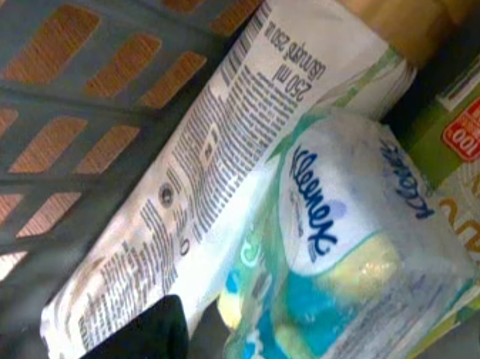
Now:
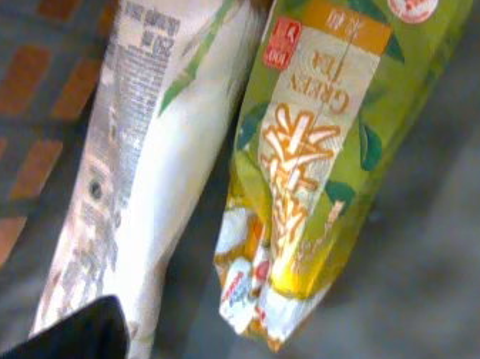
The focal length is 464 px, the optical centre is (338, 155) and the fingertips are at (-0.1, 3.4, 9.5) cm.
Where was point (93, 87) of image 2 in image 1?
[190, 81]
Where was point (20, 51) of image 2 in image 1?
[132, 39]
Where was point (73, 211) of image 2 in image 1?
[134, 202]
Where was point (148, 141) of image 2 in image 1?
[246, 183]
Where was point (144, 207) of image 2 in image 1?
[216, 249]
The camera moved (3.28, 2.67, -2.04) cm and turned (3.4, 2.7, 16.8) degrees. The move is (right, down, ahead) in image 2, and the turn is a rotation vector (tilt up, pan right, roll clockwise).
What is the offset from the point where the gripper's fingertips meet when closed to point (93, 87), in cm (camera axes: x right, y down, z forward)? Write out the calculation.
Match in image 1: (190, 81)
Lens distortion: small
With the camera's turn undone = (190, 81) rotated by (-3.4, -2.7, -16.8) degrees = (155, 157)
Disparity in y = 157 - 87 = 70 px
Pixels from centre = 157 - 155 = 2 px
Depth = (focal length × move down - pixels from centre × move ahead) / disparity = (464 × 2.67 - 2 × (-2.04)) / 70 = (1238.88 - (-4.08)) / 70 = 1242.96 / 70 = 17.8 cm
Right of the camera = (x - centre x) × depth / focal length = (93 - 338) × 17.8 / 464 = -9.4 cm
Down from the camera = (y - centre y) × depth / focal length = (87 - 155) × 17.8 / 464 = -2.6 cm
Offset = (right, down, depth) - fingertips = (-9.4, -2.6, 17.8) - (-0.1, 3.4, 9.5) = (-9.3, -6.0, 8.3) cm
Between the fingers? no
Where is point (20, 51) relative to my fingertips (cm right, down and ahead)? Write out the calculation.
Match in image 1: (132, 39)
Lens distortion: small
With the camera's turn undone = (132, 39) rotated by (-3.4, -2.7, -16.8) degrees = (86, 133)
Disparity in y = 133 - 51 = 82 px
Pixels from centre = 133 - 155 = -22 px
Depth = (focal length × move down - pixels from centre × move ahead) / disparity = (464 × 2.67 - (-22) × (-2.04)) / 82 = (1238.88 - 44.88) / 82 = 1194 / 82 = 14.6 cm
Right of the camera = (x - centre x) × depth / focal length = (20 - 338) × 14.6 / 464 = -10.0 cm
Down from the camera = (y - centre y) × depth / focal length = (51 - 155) × 14.6 / 464 = -3.3 cm
Offset = (right, down, depth) - fingertips = (-10.0, -3.3, 14.6) - (-0.1, 3.4, 9.5) = (-9.9, -6.7, 5.1) cm
Between the fingers? no
